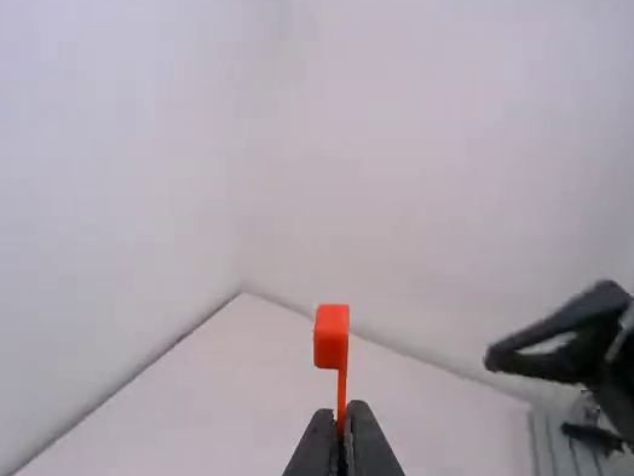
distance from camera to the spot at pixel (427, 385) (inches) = 36.7
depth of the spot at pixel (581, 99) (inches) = 30.6
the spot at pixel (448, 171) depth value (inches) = 35.0
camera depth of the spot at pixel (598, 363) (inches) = 9.9
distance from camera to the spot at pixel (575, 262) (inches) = 33.5
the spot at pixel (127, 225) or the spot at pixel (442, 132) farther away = spot at pixel (442, 132)
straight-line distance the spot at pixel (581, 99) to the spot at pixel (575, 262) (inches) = 11.4
